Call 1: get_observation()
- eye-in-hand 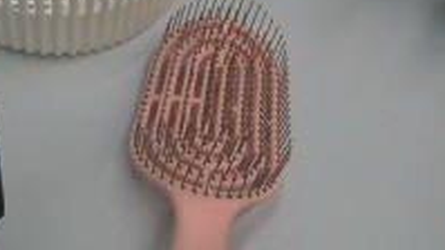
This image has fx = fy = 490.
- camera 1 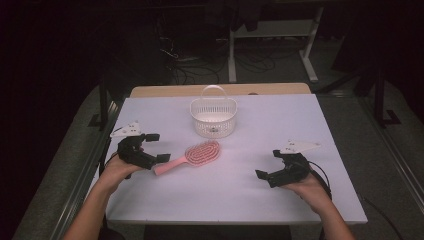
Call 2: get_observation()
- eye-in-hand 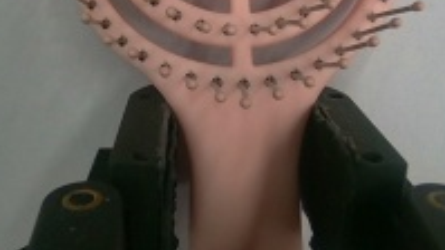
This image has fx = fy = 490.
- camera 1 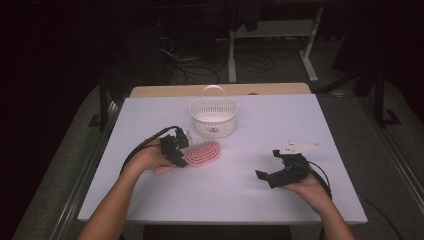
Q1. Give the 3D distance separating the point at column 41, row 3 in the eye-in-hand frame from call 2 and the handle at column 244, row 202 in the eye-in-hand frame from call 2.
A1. about 6.4 cm

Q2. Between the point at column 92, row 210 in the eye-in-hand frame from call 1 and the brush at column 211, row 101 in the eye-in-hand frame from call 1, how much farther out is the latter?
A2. about 4.1 cm

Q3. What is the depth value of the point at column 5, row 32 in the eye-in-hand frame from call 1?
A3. about 23.8 cm

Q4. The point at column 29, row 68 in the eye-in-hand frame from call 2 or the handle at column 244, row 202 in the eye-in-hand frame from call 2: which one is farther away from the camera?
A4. the point at column 29, row 68 in the eye-in-hand frame from call 2

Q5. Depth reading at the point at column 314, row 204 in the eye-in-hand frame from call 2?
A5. about 8.5 cm

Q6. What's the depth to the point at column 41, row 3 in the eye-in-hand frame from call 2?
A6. about 10.6 cm

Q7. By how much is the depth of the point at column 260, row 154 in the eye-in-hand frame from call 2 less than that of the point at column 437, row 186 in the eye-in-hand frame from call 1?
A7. 17.7 cm

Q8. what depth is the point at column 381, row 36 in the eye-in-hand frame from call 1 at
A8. about 34.0 cm

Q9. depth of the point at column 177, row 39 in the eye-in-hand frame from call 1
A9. about 26.8 cm

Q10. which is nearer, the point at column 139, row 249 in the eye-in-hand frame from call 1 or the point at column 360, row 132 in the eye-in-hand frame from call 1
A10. the point at column 139, row 249 in the eye-in-hand frame from call 1

